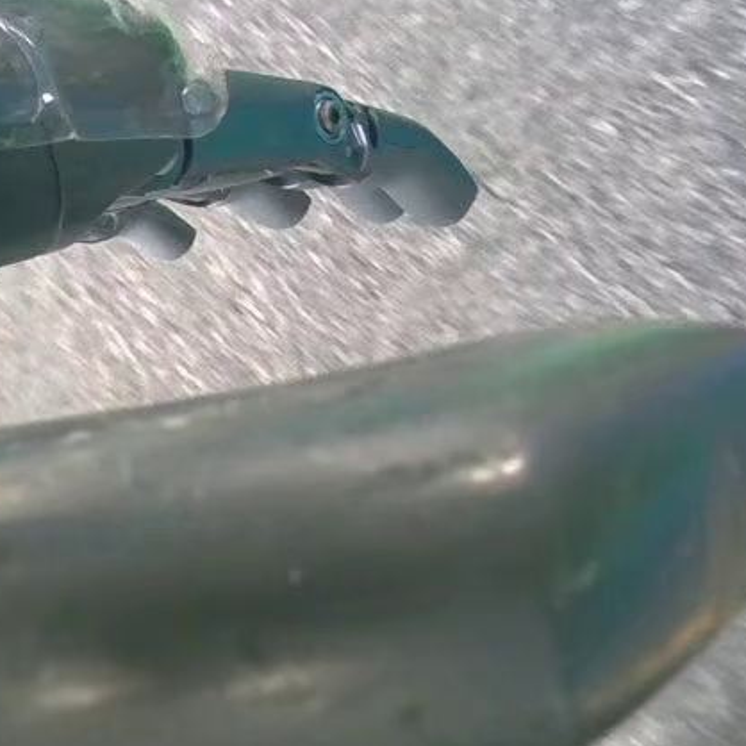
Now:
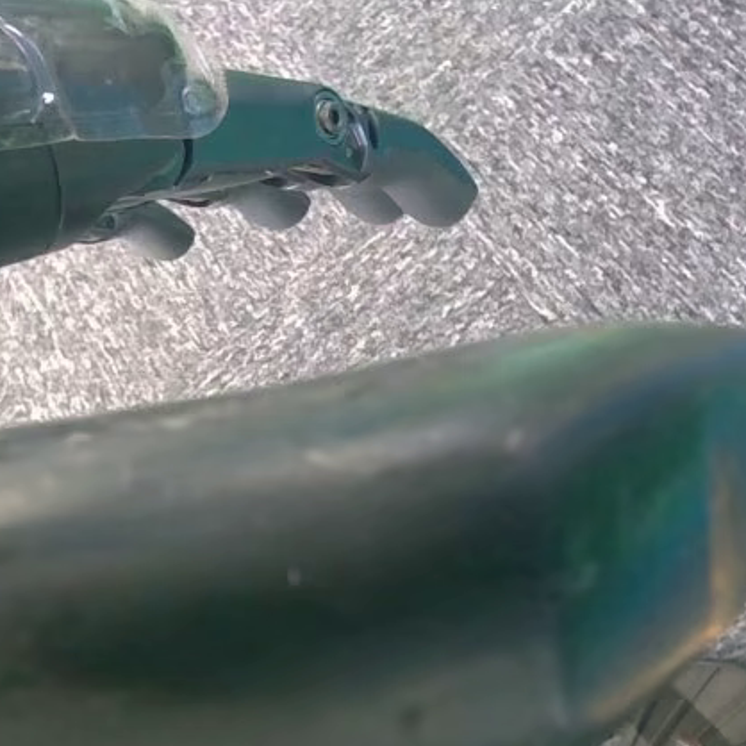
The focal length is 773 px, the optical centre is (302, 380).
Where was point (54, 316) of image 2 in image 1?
[145, 366]
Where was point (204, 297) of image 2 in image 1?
[294, 344]
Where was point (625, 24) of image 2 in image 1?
[739, 37]
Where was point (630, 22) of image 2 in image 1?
[745, 35]
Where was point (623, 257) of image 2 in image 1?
out of view
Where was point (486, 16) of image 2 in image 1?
[581, 39]
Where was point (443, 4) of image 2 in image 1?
[534, 29]
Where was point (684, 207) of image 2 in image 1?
out of view
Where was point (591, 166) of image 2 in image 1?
[707, 195]
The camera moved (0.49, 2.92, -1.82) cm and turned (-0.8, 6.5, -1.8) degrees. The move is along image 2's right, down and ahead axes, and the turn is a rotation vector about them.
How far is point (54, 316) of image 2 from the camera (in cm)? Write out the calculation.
Same point in image 1: (145, 366)
Lens distortion: small
Corrected for the turn = (145, 366) rotated by (0.8, -6.5, 1.8) degrees = (52, 348)
Parallax in y = 348 - 316 = 32 px
Pixels from centre = 348 - 380 = -32 px
Depth = (focal length * move down - pixels from centre * move ahead) / parallax = (773 * 2.92 - (-32) * (-1.82)) / 32 = (2257.16 - 58.24) / 32 = 2198.92 / 32 = 68.7 cm
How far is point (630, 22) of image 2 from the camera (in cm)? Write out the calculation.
Same point in image 1: (745, 35)
Lens distortion: small
Corrected for the turn = (745, 35) rotated by (0.8, -6.5, 1.8) degrees = (647, 54)
Parallax in y = 54 - 22 = 32 px
Pixels from centre = 54 - 380 = -326 px
Depth = (focal length * move down - pixels from centre * move ahead) / parallax = (773 * 2.92 - (-326) * (-1.82)) / 32 = (2257.16 - 593.32) / 32 = 1663.84 / 32 = 52.0 cm
